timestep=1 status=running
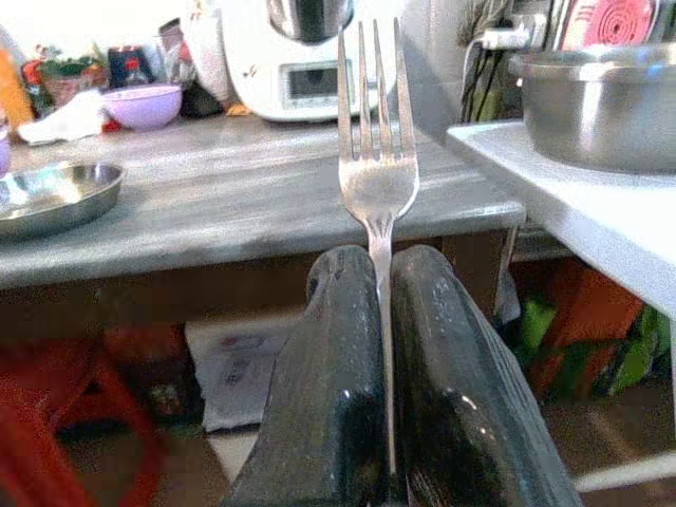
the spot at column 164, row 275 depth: 363 millimetres.
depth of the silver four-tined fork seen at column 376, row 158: 126 millimetres.
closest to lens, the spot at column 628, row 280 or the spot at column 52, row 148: The spot at column 628, row 280.
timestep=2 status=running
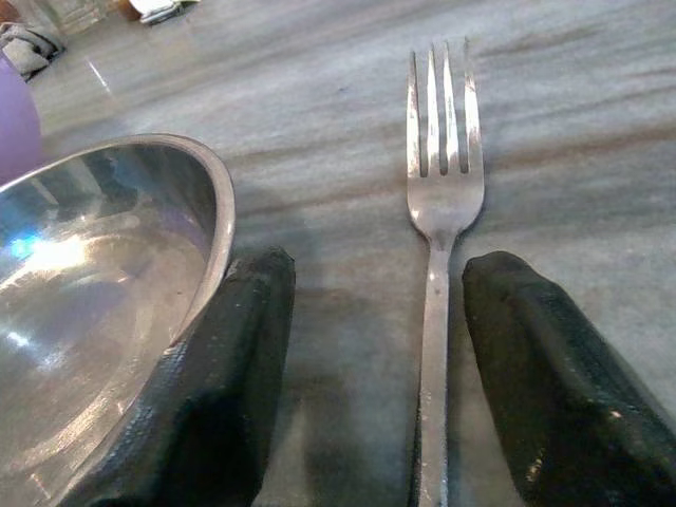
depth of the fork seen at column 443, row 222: 116 millimetres.
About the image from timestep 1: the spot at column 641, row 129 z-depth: 414 millimetres.
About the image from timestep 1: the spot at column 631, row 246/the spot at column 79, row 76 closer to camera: The spot at column 631, row 246.
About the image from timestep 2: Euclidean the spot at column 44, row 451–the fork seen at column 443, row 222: 117 millimetres.
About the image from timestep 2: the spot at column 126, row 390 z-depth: 111 millimetres.
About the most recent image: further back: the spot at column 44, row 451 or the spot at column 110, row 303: The spot at column 110, row 303.
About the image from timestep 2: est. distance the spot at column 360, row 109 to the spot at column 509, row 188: 77 millimetres.
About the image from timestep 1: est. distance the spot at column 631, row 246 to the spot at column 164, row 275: 375 millimetres.
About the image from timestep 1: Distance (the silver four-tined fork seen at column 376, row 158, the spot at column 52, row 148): 767 millimetres.
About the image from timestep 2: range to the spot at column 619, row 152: 115 millimetres.
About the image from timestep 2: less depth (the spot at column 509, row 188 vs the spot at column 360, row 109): The spot at column 509, row 188.
